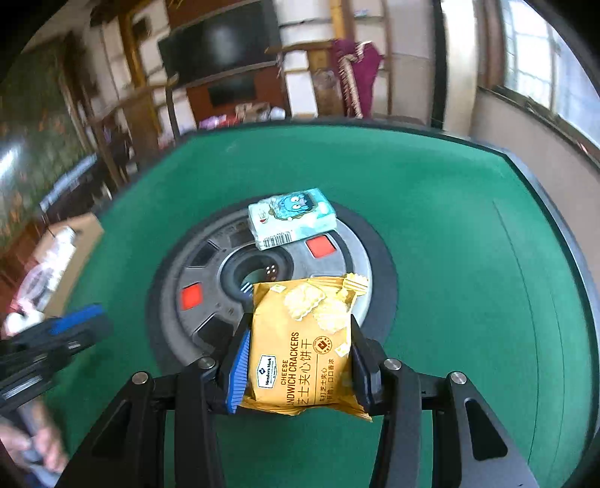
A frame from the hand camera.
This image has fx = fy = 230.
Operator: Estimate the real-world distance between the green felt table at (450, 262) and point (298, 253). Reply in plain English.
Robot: That's roughly 14.8 cm.
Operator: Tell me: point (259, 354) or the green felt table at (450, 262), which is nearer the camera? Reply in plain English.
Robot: Point (259, 354) is closest.
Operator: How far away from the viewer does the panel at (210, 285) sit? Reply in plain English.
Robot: Roughly 20.2 cm from the viewpoint.
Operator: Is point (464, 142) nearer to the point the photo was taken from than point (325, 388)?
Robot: No
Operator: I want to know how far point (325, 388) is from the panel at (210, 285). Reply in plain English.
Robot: Straight line: 15.0 cm.
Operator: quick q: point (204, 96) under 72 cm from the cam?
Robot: No
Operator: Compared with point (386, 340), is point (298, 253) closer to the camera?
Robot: No
